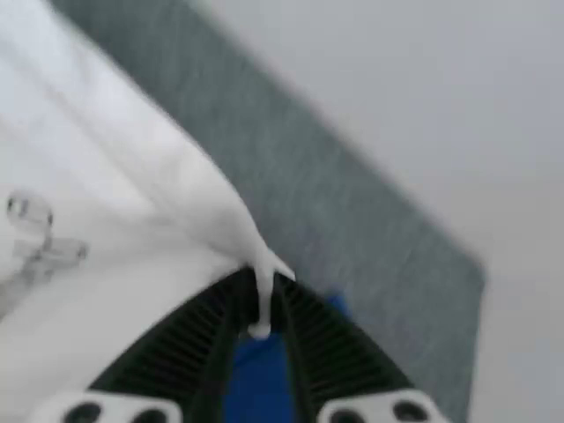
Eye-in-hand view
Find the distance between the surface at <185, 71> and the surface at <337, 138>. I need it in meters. 0.204 m.
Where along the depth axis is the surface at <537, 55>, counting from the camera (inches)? 15.1 in.
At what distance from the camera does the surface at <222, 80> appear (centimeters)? 42.1 cm.
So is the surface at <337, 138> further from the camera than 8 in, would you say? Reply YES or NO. YES.
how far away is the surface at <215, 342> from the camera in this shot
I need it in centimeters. 9.6 cm.
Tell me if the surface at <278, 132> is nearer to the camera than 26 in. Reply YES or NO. YES.
